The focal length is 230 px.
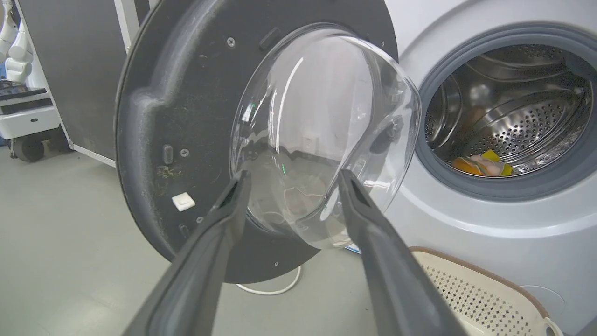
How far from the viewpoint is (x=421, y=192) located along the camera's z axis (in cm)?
55.6

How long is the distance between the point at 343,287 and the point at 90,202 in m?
1.167

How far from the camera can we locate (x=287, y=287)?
2.143 feet

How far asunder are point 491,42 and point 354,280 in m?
0.653

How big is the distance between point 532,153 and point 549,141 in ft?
0.168

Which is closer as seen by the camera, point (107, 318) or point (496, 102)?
point (107, 318)

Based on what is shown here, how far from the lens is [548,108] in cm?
61.2

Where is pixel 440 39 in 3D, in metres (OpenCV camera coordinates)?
(0.271, -0.235, 0.424)

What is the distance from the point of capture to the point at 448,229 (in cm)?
54.0

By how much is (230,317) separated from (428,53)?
76.8 cm

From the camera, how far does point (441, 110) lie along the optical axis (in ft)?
2.570

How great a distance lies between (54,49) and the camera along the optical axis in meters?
0.858

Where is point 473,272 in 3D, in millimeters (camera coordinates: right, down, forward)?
(417, 261, 525)

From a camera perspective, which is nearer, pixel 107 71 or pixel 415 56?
pixel 415 56

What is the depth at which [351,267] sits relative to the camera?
712mm

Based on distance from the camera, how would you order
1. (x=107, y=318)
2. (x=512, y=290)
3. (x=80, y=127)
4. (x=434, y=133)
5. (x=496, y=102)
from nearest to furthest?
(x=512, y=290)
(x=107, y=318)
(x=496, y=102)
(x=434, y=133)
(x=80, y=127)

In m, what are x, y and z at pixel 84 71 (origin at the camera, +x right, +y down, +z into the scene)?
(-0.792, -0.341, 0.810)

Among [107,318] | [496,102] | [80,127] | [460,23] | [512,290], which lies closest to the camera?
[460,23]

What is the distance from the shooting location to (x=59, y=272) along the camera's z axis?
0.688m

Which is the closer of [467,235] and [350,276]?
[467,235]

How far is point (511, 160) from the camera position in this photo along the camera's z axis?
0.652 m

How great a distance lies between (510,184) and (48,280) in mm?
1287

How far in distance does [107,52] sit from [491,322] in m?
1.314
